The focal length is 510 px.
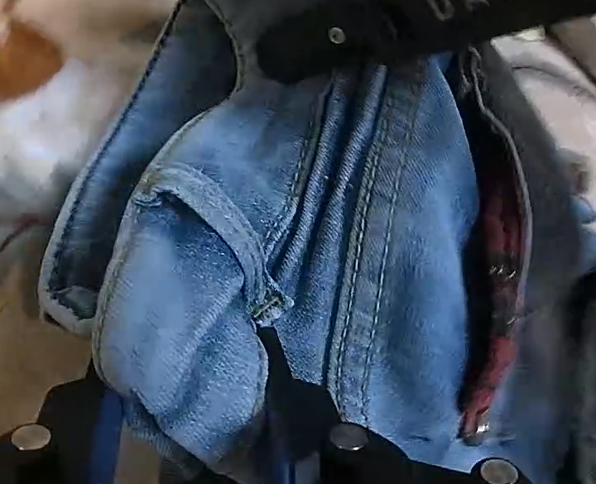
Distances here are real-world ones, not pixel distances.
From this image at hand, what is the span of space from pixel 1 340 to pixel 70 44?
0.521 ft

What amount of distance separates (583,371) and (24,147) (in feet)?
0.84

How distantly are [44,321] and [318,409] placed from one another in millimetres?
100

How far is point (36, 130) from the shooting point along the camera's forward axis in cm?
18.5

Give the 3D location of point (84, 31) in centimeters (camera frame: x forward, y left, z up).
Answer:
(23.4, 10.9, 11.1)

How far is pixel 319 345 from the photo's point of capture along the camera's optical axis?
121 millimetres

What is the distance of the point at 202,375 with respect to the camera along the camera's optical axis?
100 millimetres

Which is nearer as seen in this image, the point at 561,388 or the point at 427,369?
the point at 427,369

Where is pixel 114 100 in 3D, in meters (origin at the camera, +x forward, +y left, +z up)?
(0.214, 0.081, 0.064)

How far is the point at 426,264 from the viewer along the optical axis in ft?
0.43

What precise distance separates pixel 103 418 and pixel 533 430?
169 mm

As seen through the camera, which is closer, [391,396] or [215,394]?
[215,394]

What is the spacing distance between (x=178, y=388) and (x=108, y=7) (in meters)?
0.24

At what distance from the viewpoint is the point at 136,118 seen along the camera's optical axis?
0.14 meters

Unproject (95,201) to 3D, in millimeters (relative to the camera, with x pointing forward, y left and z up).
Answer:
(134, 56, 11)

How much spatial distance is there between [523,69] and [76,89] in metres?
0.42

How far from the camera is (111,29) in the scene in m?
0.24

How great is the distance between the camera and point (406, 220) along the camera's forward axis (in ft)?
0.43

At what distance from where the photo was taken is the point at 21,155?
174 millimetres

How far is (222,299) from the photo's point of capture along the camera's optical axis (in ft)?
0.34

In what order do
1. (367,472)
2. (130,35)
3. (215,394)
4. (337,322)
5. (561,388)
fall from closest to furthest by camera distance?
(367,472), (215,394), (337,322), (561,388), (130,35)

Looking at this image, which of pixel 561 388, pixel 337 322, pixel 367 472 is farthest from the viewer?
pixel 561 388

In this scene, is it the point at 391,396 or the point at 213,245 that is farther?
the point at 391,396
